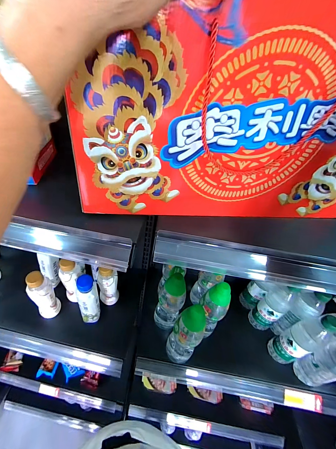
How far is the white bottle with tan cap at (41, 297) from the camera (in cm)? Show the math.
Edges: (31, 272), (53, 317)
True size ≈ 14.3 cm
Size in pixels = √((53 − 31)² + (317 − 272)²) = 50 px
Focal length ≈ 200 px
Depth = focal length × true size / size in pixels = 200 × 14.3 / 50 = 57.2 cm
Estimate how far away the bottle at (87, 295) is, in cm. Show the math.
Edges: (83, 274), (92, 323)
True size ≈ 13.7 cm
Size in pixels = √((92 − 83)² + (323 − 274)²) = 50 px
Depth = focal length × true size / size in pixels = 200 × 13.7 / 50 = 54.8 cm
